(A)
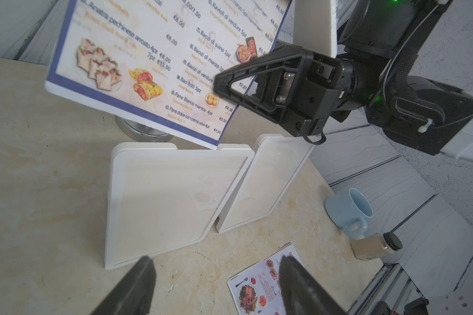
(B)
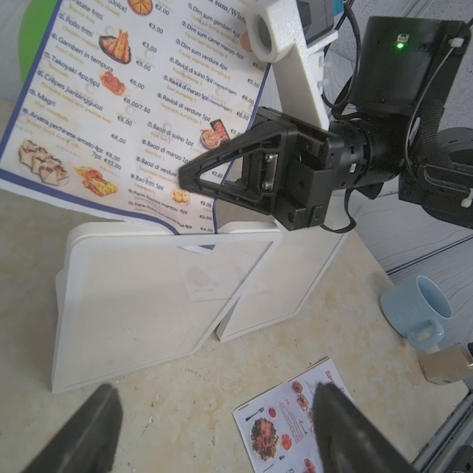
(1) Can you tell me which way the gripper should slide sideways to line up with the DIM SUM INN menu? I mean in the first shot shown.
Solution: left
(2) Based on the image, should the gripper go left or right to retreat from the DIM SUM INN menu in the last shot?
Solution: right
